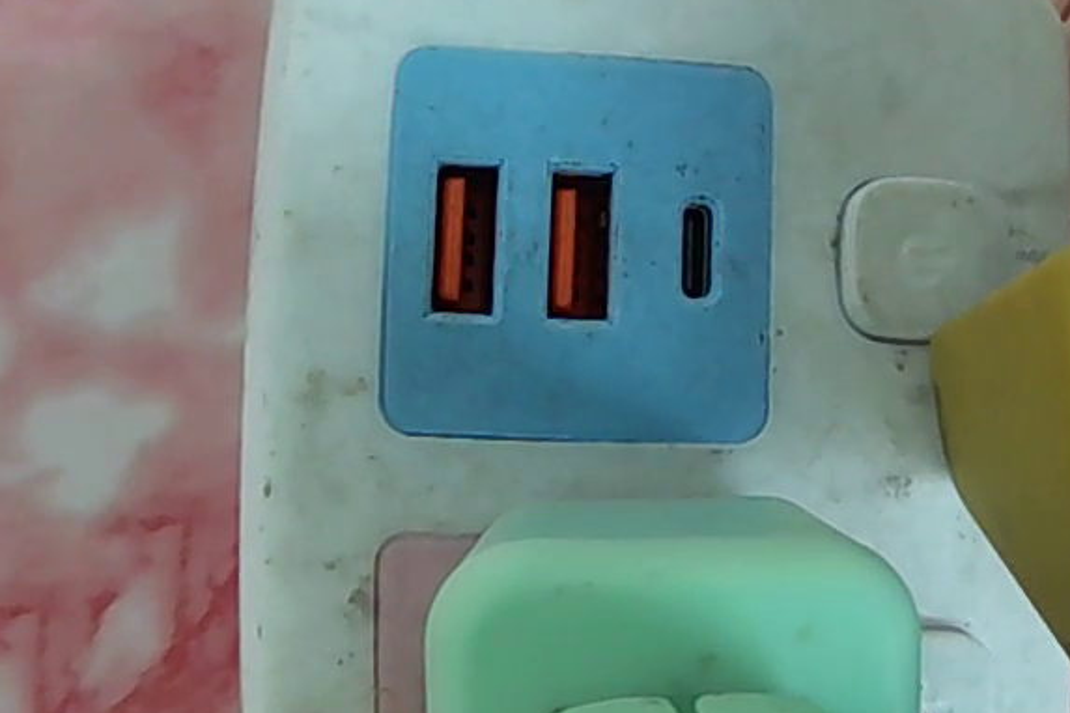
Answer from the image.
> If I put my fingers on the left side of the white power strip, from the camera's view, are they between the white power strip and the power button at (908, 262)?
no
> If the power button at (908, 262) were pushed directly away from the white power strip, would it move to the left or right in the image?
right
> Would `dist(the mint-green plug) < dist(the white power strip)` evaluate to true, with dist measured from the camera?
yes
> If someone wrongly assumed the mint-green plug and the white power strip were equally far from the camera, would they underestimate or overestimate how big the mint-green plug is compared with the white power strip?
overestimate
> Which of the power button at (908, 262) or the white power strip would a wiper moving downward from the image's top border reach sooner?
the white power strip
